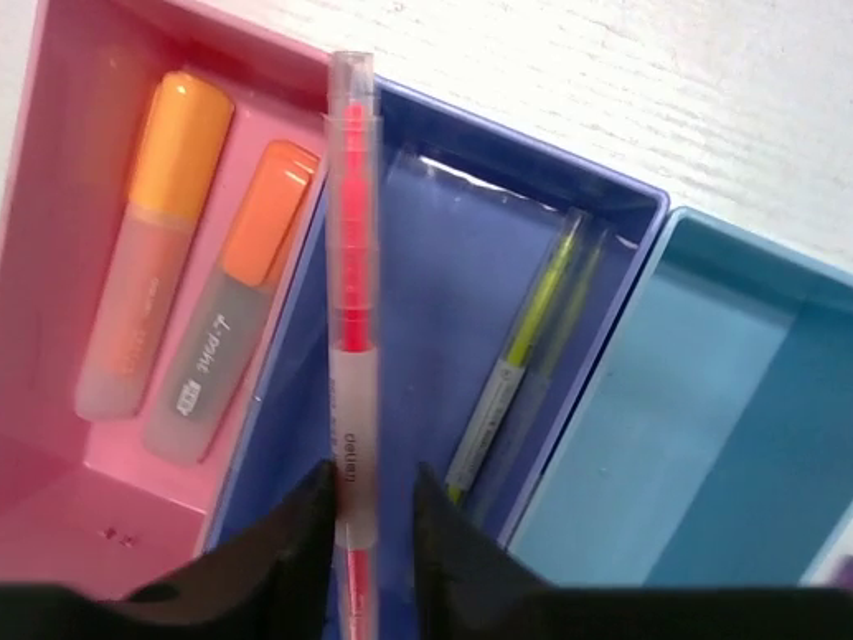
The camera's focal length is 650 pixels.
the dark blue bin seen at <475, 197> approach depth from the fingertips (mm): 105
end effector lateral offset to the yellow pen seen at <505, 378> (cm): 4.1 right
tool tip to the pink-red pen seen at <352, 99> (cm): 7.9
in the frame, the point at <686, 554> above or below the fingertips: below
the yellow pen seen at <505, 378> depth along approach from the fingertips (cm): 6.5
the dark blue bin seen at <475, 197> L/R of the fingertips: right
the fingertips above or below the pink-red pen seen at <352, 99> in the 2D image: below
